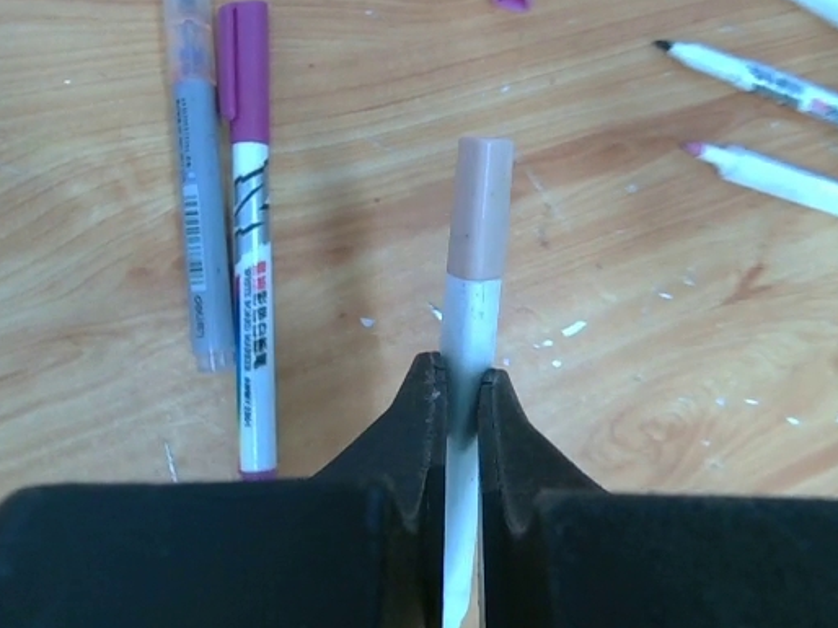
Hey, how wide's the purple cap at column 242, row 53? Use mm.

14 mm

Check which of the white pen at column 789, row 90 and the purple cap at column 242, row 53 is farther from the camera.

the white pen

Length of the purple cap at column 242, row 53 (longest side)? Use mm.

39 mm

